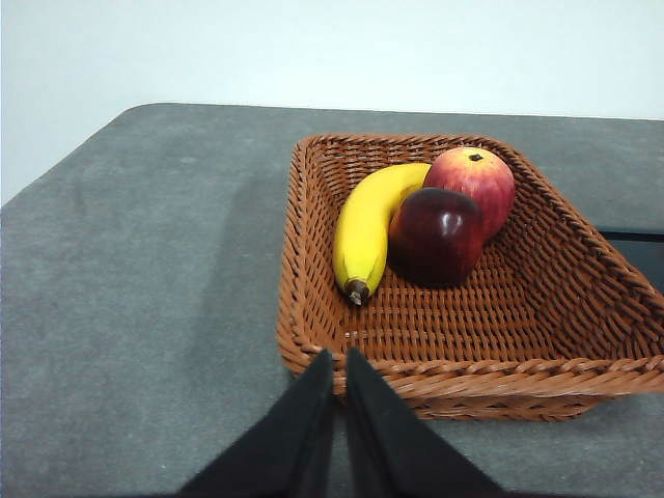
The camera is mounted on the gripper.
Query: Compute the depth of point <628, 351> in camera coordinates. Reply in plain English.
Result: The camera is separated from point <628, 351> by 24.3 centimeters.
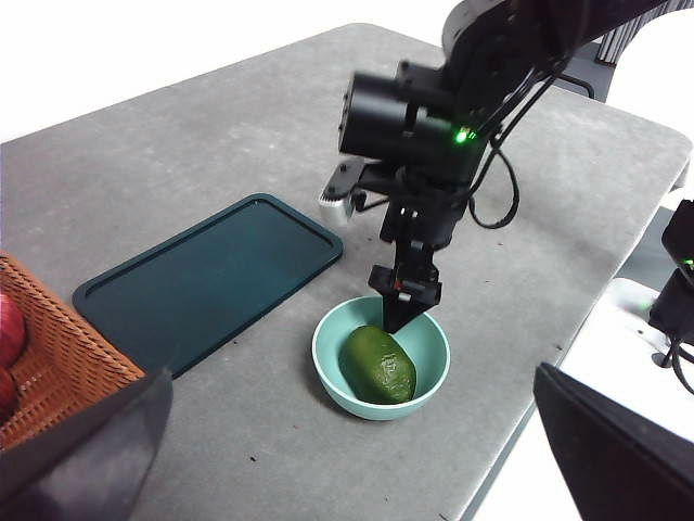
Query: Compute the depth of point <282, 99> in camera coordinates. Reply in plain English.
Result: The camera is separated from point <282, 99> by 89.1 centimeters.
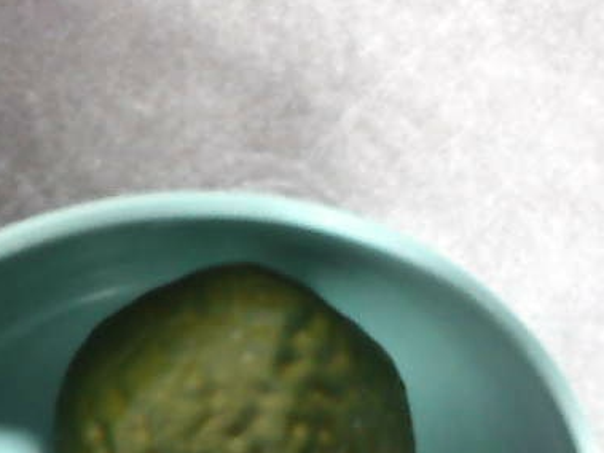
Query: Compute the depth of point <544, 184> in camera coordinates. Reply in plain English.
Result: The camera is separated from point <544, 184> by 16.5 centimeters.
